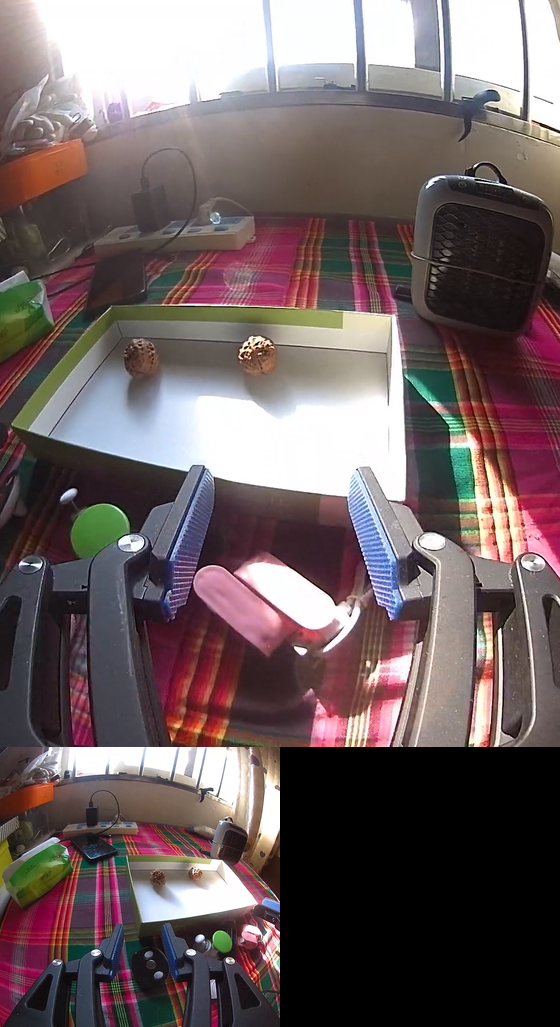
How far away from the viewer does pixel (53, 882) sit?
1) 105 mm 2) 201 mm 3) 386 mm
2)

How far away from the viewer does the phone near (94, 849) sit?
1) 491 mm 2) 805 mm 3) 183 mm 4) 300 mm
4)

How far away from the viewer does the green tissue pack near (37, 874) sit?
1) 447 mm 2) 283 mm 3) 114 mm 4) 179 mm
4)

